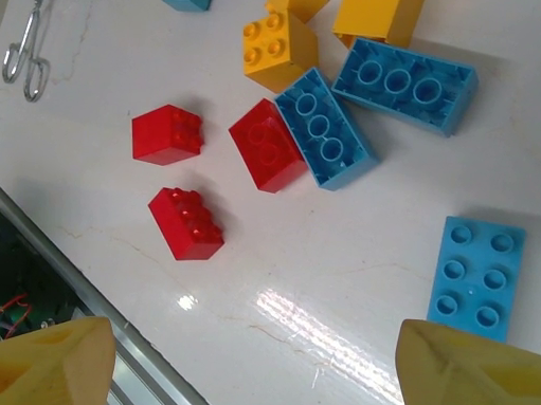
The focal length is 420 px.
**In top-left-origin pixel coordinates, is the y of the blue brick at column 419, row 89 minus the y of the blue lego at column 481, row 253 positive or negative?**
Negative

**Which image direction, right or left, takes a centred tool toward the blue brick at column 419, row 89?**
Right

